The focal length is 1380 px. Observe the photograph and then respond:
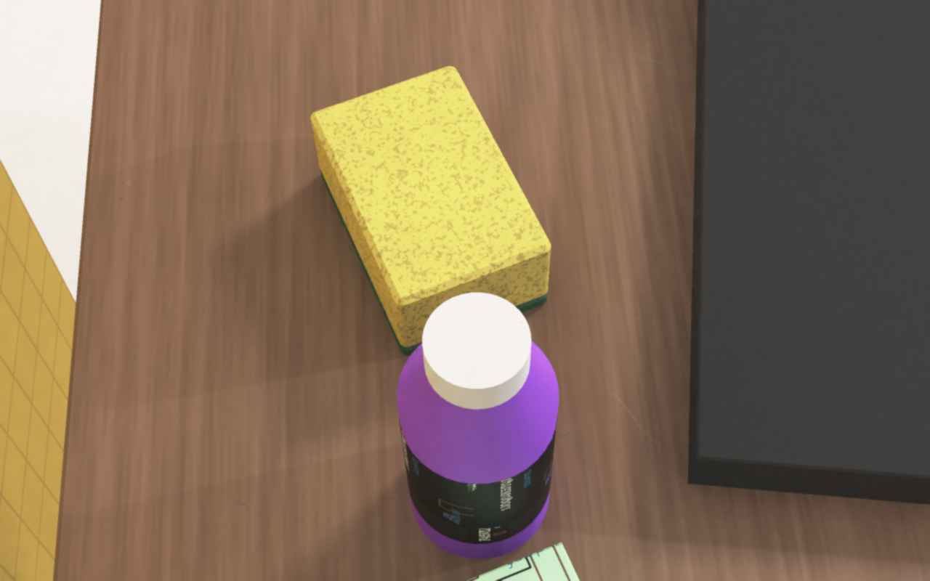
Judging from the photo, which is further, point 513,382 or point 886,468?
point 886,468

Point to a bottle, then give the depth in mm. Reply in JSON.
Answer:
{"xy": [478, 428], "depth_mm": 391}

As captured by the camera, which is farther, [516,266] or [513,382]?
[516,266]

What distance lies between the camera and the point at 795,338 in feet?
1.573

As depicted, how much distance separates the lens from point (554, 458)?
48.4 cm

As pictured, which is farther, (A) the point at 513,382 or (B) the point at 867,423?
(B) the point at 867,423

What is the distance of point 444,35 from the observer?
0.581 metres

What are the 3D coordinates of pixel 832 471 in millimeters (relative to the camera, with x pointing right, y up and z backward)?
(121, -60, -456)

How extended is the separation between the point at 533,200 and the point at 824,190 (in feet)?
0.359

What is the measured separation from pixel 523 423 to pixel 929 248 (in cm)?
18.9

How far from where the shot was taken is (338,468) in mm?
484

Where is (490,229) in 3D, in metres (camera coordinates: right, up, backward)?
(0.009, 0.021, -0.485)

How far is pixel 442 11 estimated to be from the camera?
0.588 metres

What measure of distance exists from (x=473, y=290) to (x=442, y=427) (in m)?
0.098

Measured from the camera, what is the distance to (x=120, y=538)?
0.472 meters

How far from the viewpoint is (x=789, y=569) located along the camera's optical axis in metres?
0.463

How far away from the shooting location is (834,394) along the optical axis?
0.468 meters

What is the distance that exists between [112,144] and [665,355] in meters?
0.236
